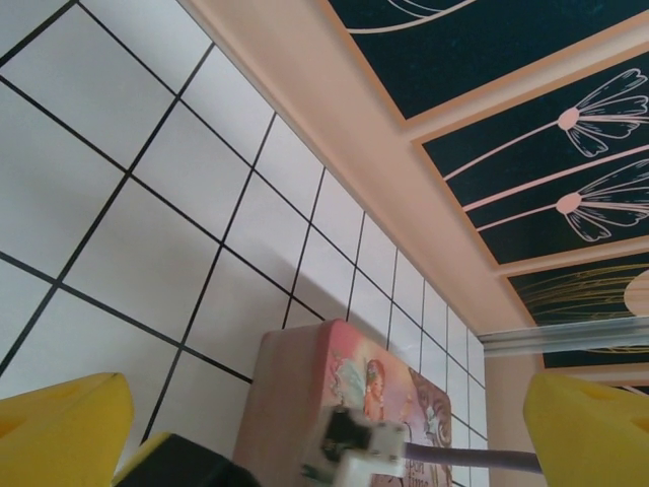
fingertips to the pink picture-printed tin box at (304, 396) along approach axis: 0.159 metres.
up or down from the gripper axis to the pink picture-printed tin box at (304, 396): Down.
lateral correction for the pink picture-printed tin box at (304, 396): Left.
